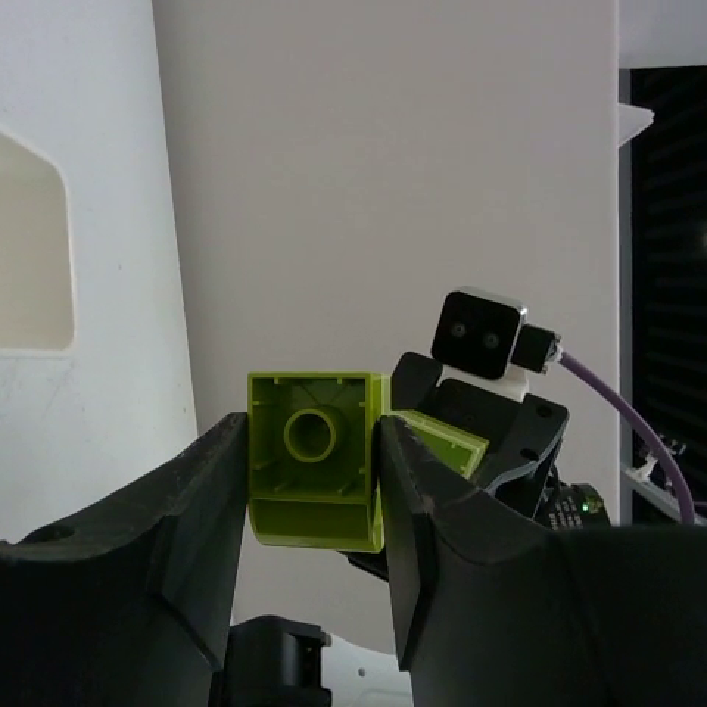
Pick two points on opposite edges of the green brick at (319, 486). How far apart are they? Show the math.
Physical size ≈ 4.4 cm
Edge pixels: (319, 373), (319, 547)
Size in pixels = 547 - 373 = 174 px
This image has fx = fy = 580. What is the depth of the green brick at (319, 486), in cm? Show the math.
Distance from the camera = focal length * physical size / size in pixels = 580 * 4.4 / 174 = 14.7 cm
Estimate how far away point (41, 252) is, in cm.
28.5
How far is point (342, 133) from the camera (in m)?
0.692
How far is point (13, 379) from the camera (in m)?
0.332
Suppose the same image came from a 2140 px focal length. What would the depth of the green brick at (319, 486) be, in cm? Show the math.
Distance from the camera = focal length * physical size / size in pixels = 2140 * 4.4 / 174 = 54.1 cm
